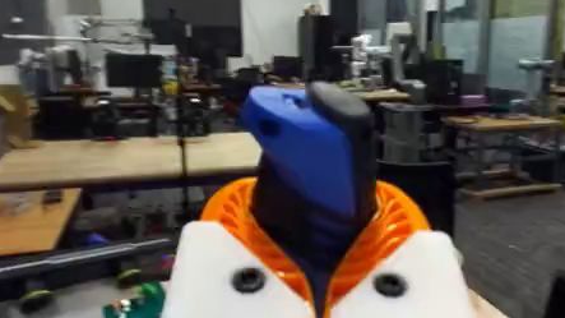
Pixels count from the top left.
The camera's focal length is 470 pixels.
Q1. If I'm looking through this camera, how far away is point (x=509, y=250)?
A1. 3.15m

Q2. Would you say point (x=388, y=54) is behind point (x=89, y=102), depth-wise, from the camera's view? Answer yes or no.
A2. yes

Q3. Are the camera and point (x=416, y=147) less than 2.5m apart? Answer yes or no.
A3. no

Q4. What's the distance to point (x=556, y=155) from the camera position?
A4. 4.59m

Q5. Tell me the distance between the camera and point (x=320, y=248).
A5. 0.17m

Q6. What distance is point (x=536, y=88) from the camera at?
A6. 5.23m

